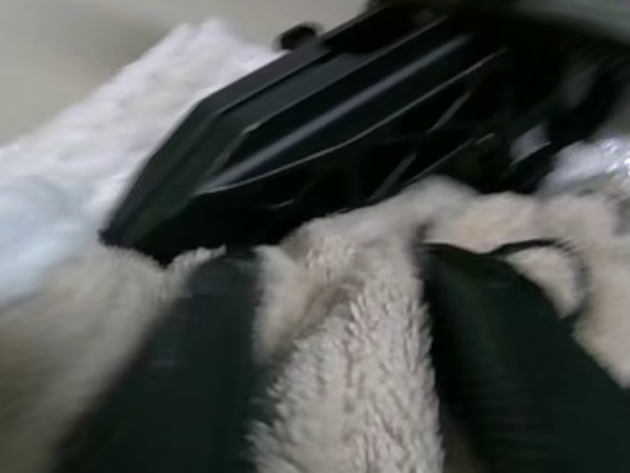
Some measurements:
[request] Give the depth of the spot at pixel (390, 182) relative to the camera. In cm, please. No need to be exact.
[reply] ~12 cm
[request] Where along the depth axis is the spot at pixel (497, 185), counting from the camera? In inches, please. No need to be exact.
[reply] ~5 in
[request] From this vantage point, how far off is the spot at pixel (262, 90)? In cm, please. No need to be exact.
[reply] ~12 cm
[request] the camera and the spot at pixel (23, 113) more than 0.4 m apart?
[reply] Nope
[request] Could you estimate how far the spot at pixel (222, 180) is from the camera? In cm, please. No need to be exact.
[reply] ~12 cm
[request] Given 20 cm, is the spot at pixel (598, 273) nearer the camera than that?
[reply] Yep
